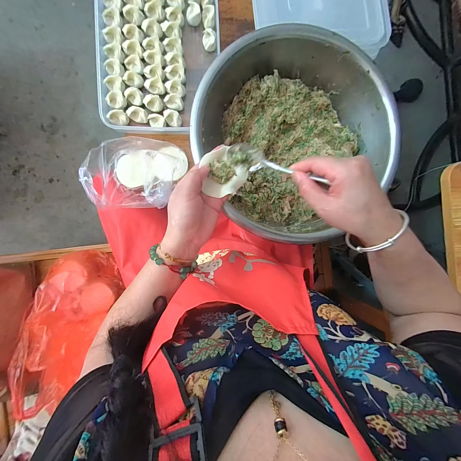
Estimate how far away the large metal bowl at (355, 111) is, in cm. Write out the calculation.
Edges: (295, 23), (295, 244)
Physical span: about 45.2 cm
Span in pixels = 244 - 23 = 221 px
Focal length: about 220 px
Depth = focal length * physical span / span in pixels = 220 * 45.2 / 221 = 45.0 cm
